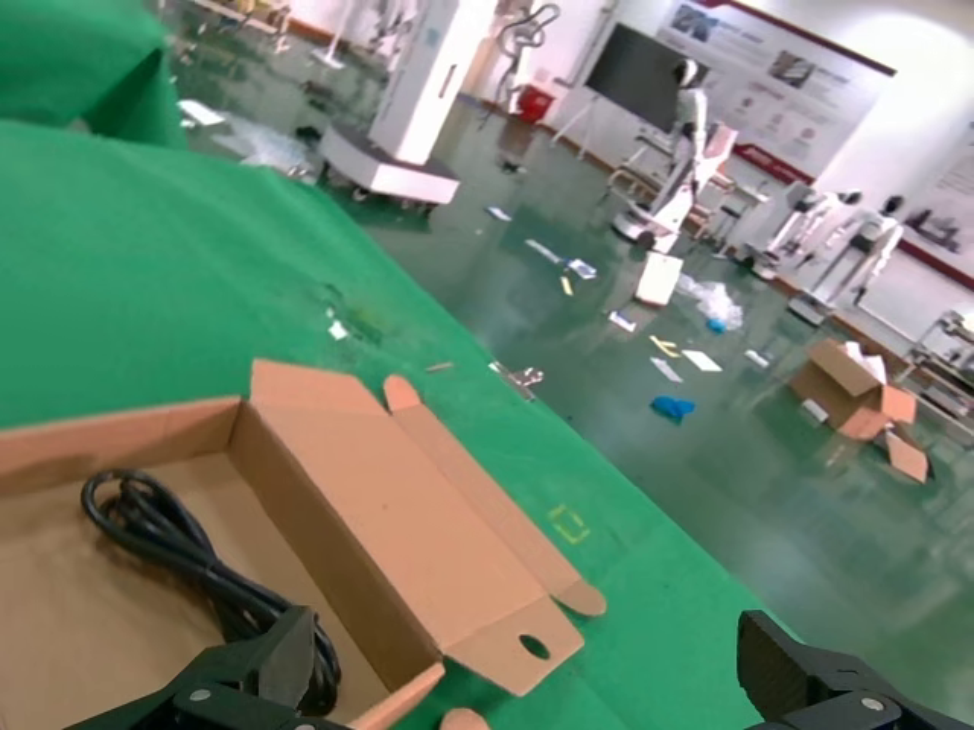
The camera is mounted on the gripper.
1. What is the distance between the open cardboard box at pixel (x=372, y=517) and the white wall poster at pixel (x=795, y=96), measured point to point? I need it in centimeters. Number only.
701.3
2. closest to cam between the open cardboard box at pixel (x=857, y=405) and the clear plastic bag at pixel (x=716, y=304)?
open cardboard box
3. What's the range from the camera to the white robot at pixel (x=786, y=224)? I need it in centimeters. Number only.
614.0
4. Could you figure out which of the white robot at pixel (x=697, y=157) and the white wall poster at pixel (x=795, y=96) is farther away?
white wall poster
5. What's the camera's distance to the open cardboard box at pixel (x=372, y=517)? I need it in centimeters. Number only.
41.8
